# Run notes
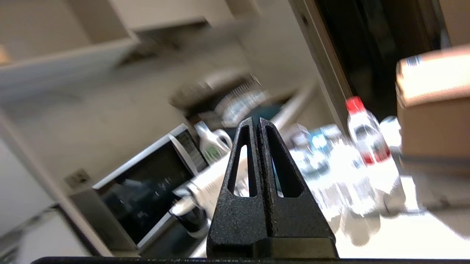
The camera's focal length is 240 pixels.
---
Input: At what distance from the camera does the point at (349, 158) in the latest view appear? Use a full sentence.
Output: From where the picture was taken, the point at (349, 158) in the latest view is about 0.503 metres away.
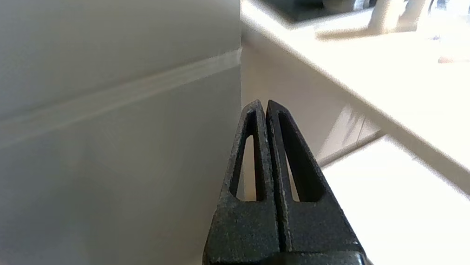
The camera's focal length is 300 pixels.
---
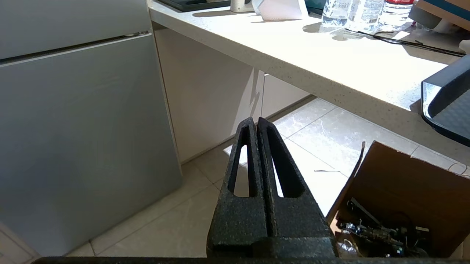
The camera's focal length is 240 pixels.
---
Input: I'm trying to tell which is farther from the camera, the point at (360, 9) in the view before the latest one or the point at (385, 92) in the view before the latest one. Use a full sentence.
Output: Looking at the point at (360, 9) in the view before the latest one and the point at (385, 92) in the view before the latest one, the one further back is the point at (360, 9) in the view before the latest one.
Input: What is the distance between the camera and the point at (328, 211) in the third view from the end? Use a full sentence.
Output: The estimated depth of the point at (328, 211) in the third view from the end from the camera is 0.574 metres.
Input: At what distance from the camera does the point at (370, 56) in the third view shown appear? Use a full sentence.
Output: In camera coordinates, the point at (370, 56) in the third view shown has a depth of 0.477 metres.
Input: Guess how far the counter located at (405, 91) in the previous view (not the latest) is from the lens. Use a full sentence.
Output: The counter located at (405, 91) in the previous view (not the latest) is at a depth of 0.435 metres.
